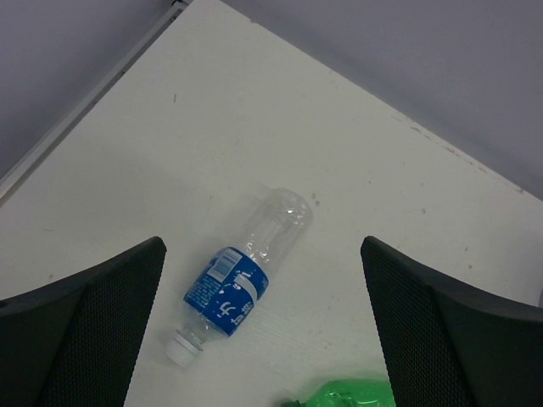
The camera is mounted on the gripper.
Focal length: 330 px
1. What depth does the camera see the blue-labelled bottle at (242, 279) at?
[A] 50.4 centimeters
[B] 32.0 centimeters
B
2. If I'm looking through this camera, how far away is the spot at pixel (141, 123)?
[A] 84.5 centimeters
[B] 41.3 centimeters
B
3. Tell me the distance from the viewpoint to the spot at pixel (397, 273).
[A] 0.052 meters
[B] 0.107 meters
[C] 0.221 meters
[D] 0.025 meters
B
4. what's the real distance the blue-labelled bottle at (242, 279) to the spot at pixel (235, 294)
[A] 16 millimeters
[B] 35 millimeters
A
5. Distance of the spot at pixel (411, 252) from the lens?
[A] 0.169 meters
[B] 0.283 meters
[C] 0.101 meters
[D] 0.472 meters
D
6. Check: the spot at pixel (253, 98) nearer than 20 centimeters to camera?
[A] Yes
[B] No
B
